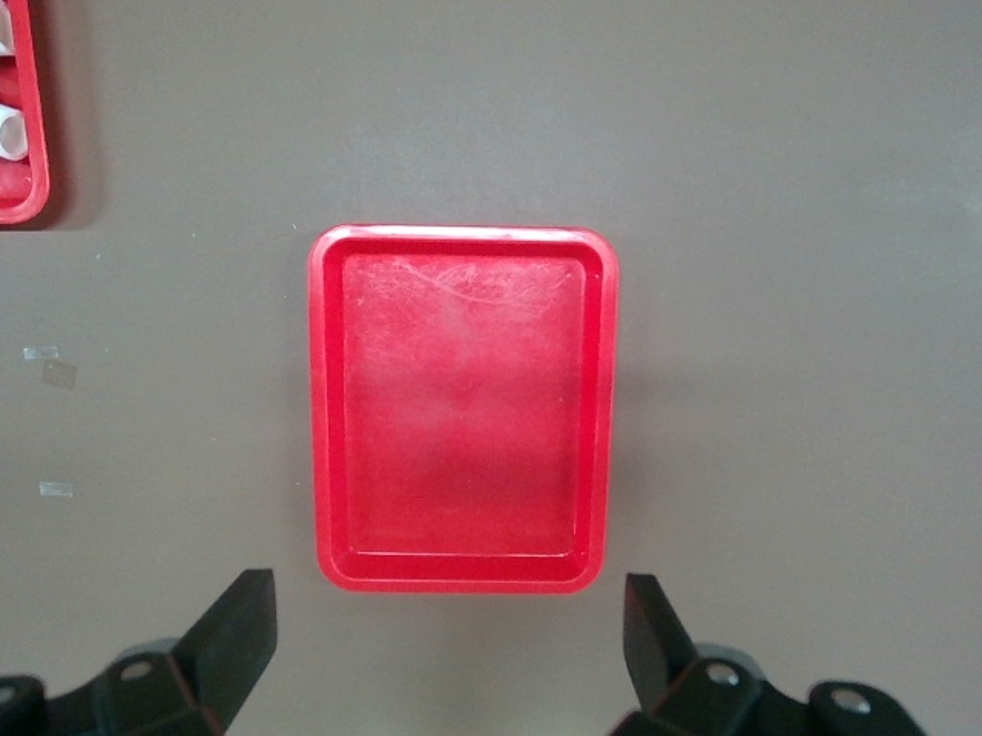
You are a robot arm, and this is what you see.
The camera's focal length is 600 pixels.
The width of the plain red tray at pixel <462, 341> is 0.264m.
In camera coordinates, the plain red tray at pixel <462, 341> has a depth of 0.542m.
